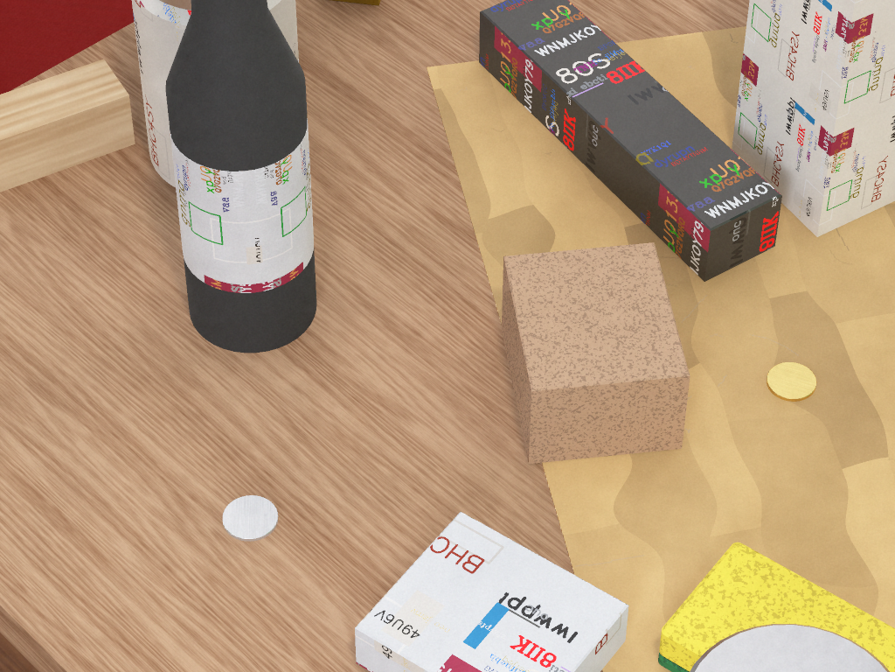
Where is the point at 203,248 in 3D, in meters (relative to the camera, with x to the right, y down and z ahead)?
(-0.109, -0.039, 1.093)

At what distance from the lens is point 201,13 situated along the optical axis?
3.318 ft

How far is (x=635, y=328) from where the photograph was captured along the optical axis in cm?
107.7

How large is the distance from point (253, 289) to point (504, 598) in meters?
0.196

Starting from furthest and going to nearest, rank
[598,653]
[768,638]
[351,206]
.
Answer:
[351,206] → [598,653] → [768,638]

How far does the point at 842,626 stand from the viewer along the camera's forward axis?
1.001m

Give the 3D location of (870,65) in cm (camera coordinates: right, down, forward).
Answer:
(19.3, -12.3, 111.7)

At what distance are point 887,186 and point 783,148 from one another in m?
0.056

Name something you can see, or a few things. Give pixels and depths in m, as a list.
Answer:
- box (631, 133): 1.185 m

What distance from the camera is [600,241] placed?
3.886 feet

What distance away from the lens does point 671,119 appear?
119.2 cm

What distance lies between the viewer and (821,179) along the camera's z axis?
3.813 feet

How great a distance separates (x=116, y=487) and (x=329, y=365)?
11.7 cm

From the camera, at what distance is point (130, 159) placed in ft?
4.016

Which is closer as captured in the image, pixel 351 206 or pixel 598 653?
pixel 598 653

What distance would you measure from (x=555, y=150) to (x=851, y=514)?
0.263m

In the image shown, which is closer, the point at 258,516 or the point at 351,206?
the point at 258,516

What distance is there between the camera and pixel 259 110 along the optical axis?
1.033 m
